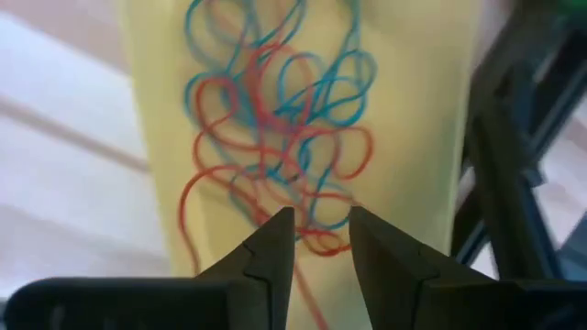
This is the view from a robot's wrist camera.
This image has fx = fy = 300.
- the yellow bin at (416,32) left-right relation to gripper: right
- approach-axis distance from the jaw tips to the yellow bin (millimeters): 105
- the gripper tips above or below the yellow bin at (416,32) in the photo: below
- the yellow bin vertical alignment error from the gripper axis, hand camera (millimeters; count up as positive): 69
